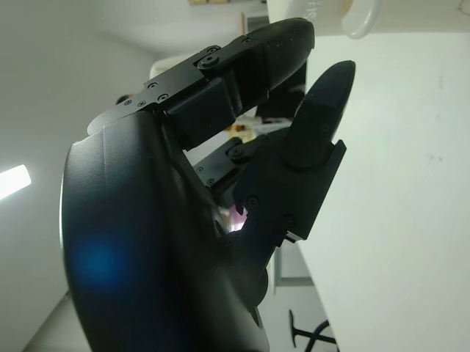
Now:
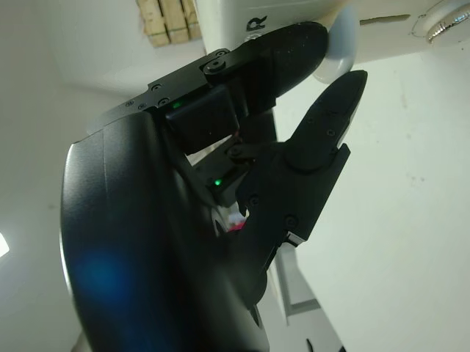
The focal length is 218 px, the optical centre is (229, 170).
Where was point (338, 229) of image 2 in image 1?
[346, 205]
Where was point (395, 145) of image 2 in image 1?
[422, 124]
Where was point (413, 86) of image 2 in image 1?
[451, 67]
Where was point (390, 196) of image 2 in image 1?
[405, 175]
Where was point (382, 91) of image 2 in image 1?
[423, 69]
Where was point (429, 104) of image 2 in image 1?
[463, 85]
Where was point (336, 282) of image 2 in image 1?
[332, 256]
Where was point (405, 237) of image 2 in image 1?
[410, 213]
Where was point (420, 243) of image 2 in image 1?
[423, 220]
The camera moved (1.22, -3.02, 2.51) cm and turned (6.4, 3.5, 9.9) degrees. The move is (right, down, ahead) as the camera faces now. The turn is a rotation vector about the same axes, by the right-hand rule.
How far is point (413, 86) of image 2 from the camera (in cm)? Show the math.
Match in image 1: (451, 67)
Lens distortion: too large to triangulate
Estimated depth ≈ 18.5 cm
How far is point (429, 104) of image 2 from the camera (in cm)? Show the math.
Match in image 1: (463, 85)
Lens distortion: too large to triangulate
Estimated depth ≈ 17.4 cm
